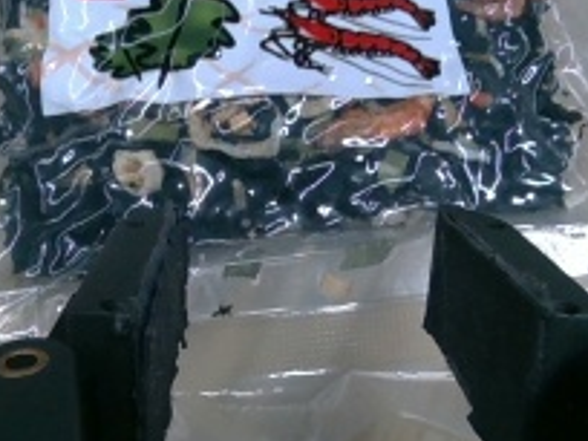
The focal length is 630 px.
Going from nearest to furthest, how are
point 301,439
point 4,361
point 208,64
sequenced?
1. point 4,361
2. point 301,439
3. point 208,64

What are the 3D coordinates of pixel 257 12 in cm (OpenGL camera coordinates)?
(-0.9, 5.1, -15.4)

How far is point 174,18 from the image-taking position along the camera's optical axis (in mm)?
152

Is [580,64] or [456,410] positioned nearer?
[456,410]

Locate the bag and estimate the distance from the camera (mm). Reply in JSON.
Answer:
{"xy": [263, 44], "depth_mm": 149}

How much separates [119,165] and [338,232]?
48mm

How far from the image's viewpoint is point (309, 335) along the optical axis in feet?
0.431

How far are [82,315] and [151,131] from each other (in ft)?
0.252

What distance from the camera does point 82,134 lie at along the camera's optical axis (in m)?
0.137

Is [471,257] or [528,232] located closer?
[471,257]

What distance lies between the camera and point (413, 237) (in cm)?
12.9

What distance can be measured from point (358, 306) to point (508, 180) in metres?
0.041

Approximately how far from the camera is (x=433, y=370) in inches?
5.11

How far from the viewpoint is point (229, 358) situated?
0.128 metres

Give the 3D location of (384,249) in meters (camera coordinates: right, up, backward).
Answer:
(0.018, -0.006, -0.126)

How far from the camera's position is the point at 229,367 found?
0.128m

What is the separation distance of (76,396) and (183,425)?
0.067 metres

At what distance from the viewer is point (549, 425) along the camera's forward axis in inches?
2.88
